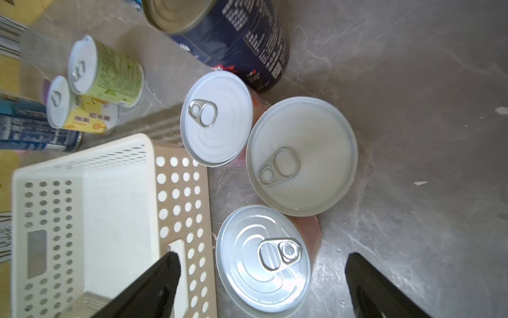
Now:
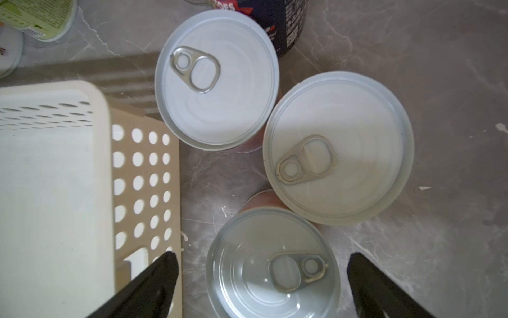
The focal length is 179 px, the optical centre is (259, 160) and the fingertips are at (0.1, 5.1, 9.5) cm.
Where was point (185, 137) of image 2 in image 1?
[199, 159]
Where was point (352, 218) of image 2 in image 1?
[316, 209]
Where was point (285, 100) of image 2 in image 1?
[260, 123]
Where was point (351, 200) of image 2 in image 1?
[314, 195]
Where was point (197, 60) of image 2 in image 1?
[203, 106]
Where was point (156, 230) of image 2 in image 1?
[191, 228]
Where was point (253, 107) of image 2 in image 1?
[238, 132]
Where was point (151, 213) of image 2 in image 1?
[186, 215]
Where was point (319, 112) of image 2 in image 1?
[284, 129]
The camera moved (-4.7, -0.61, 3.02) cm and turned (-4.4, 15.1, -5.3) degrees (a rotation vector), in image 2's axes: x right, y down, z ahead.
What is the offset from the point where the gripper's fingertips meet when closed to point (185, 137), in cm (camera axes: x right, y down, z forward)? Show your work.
Same point in image 1: (199, 159)
Lens distortion: small
Corrected for the turn = (199, 159) rotated by (4.4, -15.1, 5.3) degrees = (141, 135)
Parallax in x = 141 - 185 = -44 px
Pixels from centre = 141 - 259 = -118 px
Depth = (focal length · move right - pixels from centre · move ahead) / parallax = (179 · (-4.7) - (-118) · 3.02) / (-44) = (-841.3 - (-356.36)) / (-44) = -484.94 / (-44) = 11.0 cm
Right of the camera = (x - centre x) · depth / focal length = (185 - 259) · 11.0 / 179 = -4.5 cm
Down from the camera = (y - centre y) · depth / focal length = (137 - 160) · 11.0 / 179 = -1.4 cm
From the fingertips = (right, down, depth) - fingertips = (-4.5, -1.4, 11.0) - (0.1, 5.1, 9.5) = (-4.6, -6.5, 1.5) cm
Between the fingers? no
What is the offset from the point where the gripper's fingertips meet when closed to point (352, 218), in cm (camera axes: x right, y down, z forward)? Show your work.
Same point in image 1: (316, 209)
Lens distortion: small
Corrected for the turn = (316, 209) rotated by (4.4, -15.1, 5.3) degrees = (263, 195)
Parallax in x = 263 - 352 = -89 px
Pixels from centre = 263 - 259 = 4 px
Depth = (focal length · move right - pixels from centre · move ahead) / parallax = (179 · (-4.7) - 4 · 3.02) / (-89) = (-841.3 - 12.08) / (-89) = -853.38 / (-89) = 9.6 cm
Right of the camera ≈ 5.0 cm
Down from the camera ≈ 2.9 cm
From the fingertips = (right, down, depth) - fingertips = (5.0, 2.9, 9.6) - (0.1, 5.1, 9.5) = (4.9, -2.2, 0.1) cm
Between the fingers? no
